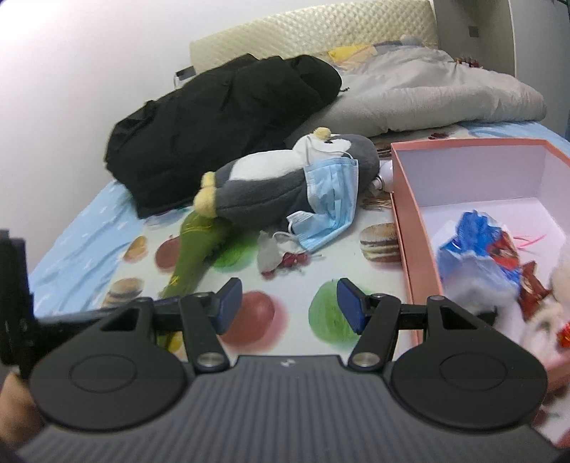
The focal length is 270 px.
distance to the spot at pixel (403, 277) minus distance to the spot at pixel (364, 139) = -12.9 centimeters.
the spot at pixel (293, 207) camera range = 41.4 centimeters.
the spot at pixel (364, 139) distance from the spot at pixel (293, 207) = 17.9 centimeters.
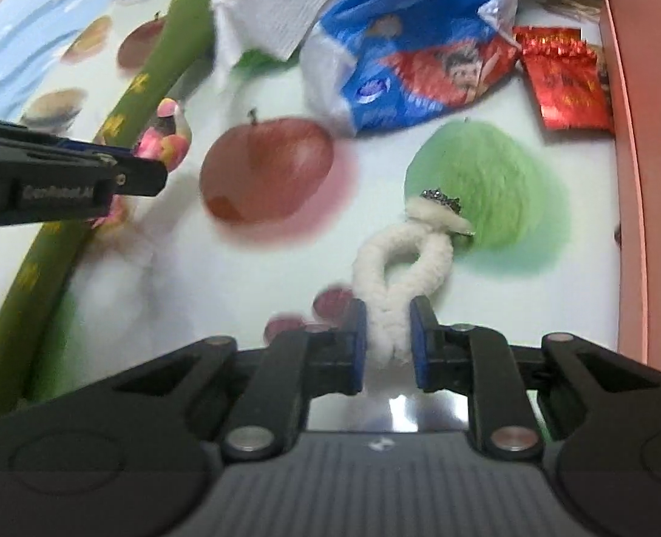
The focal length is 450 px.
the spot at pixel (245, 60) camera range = 31.8 centimeters.
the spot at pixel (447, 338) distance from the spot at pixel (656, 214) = 12.0 centimeters.
